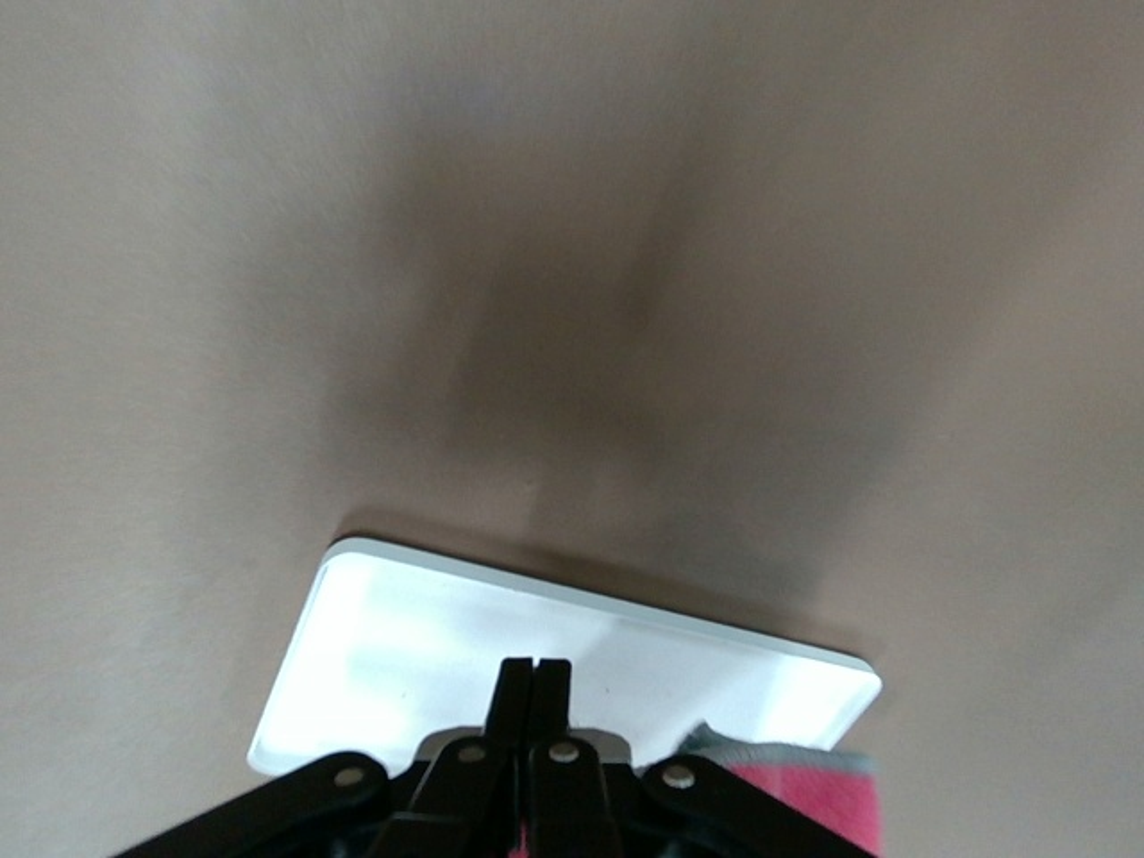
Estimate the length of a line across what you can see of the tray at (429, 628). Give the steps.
True size ≈ 19.9 cm
Edges: (285, 658), (798, 643)
Size in the image = √((798 − 285)² + (658 − 643)²) = 513 px
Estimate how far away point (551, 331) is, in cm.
20.1
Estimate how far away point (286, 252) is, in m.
0.177
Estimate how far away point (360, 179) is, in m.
0.172
